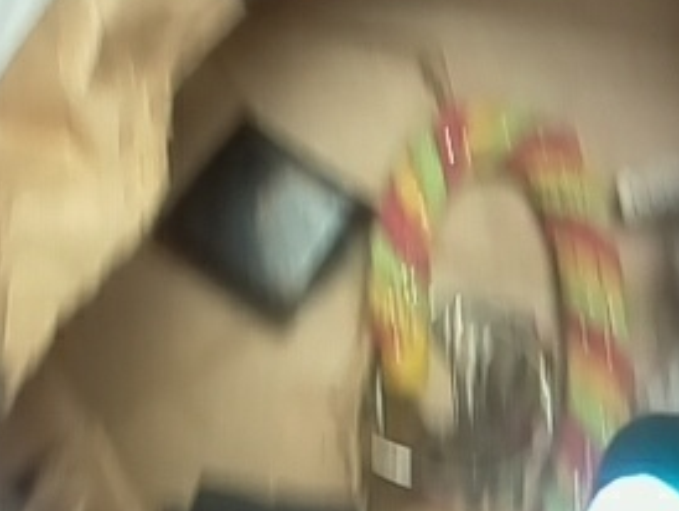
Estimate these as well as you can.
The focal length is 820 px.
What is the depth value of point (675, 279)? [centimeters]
23.9 cm.

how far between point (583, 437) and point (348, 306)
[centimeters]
7.3 cm.

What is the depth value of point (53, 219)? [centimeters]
13.7 cm.

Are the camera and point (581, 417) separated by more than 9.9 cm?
Yep.

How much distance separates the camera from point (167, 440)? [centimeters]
23.8 cm.

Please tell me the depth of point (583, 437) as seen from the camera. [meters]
0.233 m.

